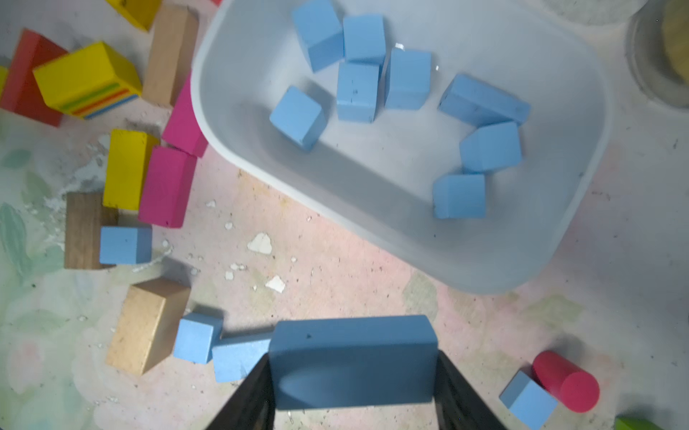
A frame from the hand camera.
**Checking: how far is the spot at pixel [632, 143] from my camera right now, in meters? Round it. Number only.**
0.22

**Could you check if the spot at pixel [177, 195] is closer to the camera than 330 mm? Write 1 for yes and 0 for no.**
1

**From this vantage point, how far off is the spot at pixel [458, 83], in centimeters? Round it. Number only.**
19

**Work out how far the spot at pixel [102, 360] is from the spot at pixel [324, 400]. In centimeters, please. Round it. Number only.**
26

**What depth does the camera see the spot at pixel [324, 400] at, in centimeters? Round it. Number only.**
8

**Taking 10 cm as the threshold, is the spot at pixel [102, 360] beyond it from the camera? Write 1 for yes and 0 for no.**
1

